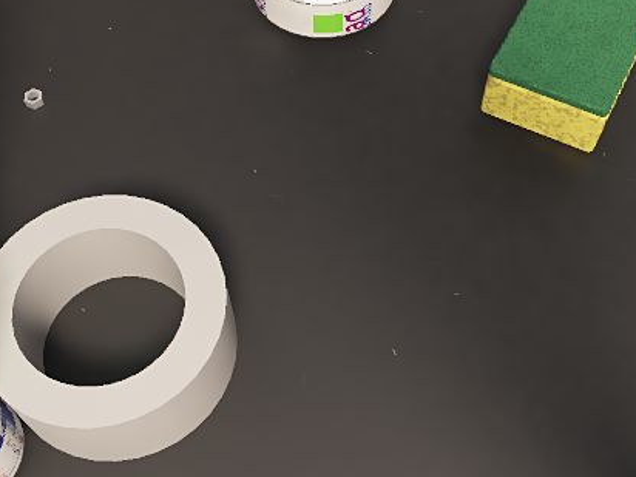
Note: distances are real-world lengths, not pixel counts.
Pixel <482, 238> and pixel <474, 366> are 6.9 cm apart.
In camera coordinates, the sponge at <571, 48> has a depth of 47.0 cm.
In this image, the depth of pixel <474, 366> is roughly 42.6 cm.
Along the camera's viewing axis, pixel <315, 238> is 46.1 cm out.
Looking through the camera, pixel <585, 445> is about 40.7 cm away.
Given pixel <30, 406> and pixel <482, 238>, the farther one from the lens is pixel <482, 238>.
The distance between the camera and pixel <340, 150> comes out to 48.7 cm.
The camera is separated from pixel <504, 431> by 41.0 cm.
